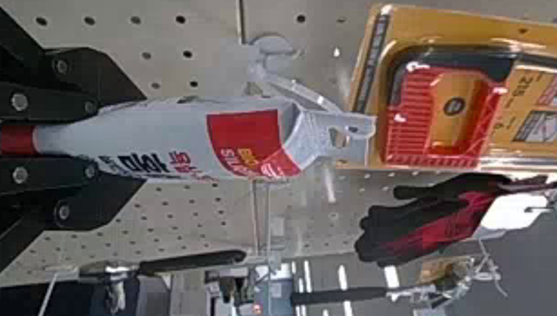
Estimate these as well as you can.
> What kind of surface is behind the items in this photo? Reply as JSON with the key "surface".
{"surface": "a light-coloured pegboard with rows of holes"}
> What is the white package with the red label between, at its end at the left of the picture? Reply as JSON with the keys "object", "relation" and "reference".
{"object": "white package with a red label", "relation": "between", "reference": "the black gripper jaws"}
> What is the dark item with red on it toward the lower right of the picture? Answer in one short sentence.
It is a black and red glove.
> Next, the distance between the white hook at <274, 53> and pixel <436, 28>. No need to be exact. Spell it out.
thirteen centimetres
